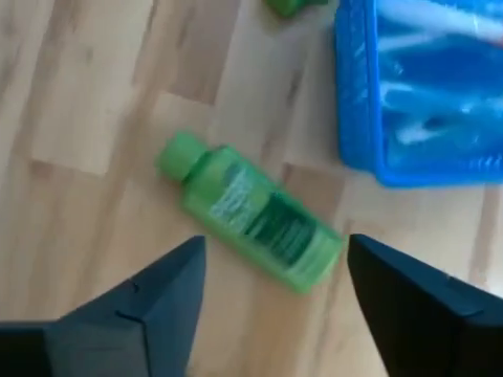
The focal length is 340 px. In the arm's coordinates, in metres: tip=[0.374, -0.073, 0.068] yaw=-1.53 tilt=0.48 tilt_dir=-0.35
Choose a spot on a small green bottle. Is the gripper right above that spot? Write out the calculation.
Small green bottle: pixel (252, 222)
Spot straight below the gripper: (250, 235)
Gap right in the image ≈ 0.000 m
Gap up in the image ≈ 0.007 m
Image right, in the arm's axes = (cos(yaw), sin(yaw)) = (cos(-1.53), sin(-1.53)) = (0.041, -0.999)
Image up, in the arm's axes = (-sin(yaw), cos(yaw)) = (0.999, 0.041)
Move = gap right · image right + gap up · image up = 0.000 · (0.041, -0.999) + 0.007 · (0.999, 0.041) = (0.007, 0.000) m
Goal = tip + move = (0.374, -0.073) + (0.007, 0.000) = (0.381, -0.073) m
Distance to move = √(0.007² + 0.000²) = 0.007 m
Lined up (within 0.02 m)? 0.007 < 0.02, so yes
